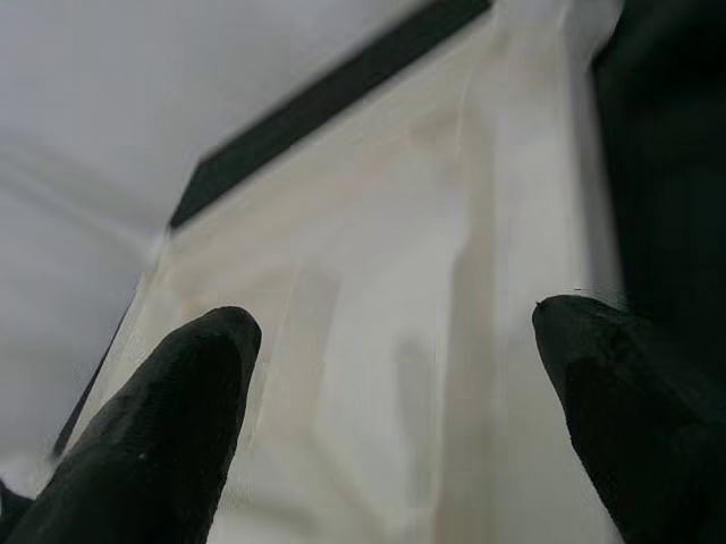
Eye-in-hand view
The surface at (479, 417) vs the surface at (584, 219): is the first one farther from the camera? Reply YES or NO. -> NO
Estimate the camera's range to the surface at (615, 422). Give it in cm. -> Depth: 7.2cm.
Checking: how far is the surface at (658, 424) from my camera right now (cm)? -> 6.3cm from the camera.
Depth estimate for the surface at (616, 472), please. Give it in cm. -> The depth is 7.3cm.
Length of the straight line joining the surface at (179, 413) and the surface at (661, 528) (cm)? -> Roughly 7.0cm.
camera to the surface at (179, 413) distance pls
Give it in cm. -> Approximately 6.5cm.
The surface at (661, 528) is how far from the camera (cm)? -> The depth is 6.4cm.
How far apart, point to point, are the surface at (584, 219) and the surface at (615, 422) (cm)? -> Roughly 13.7cm.
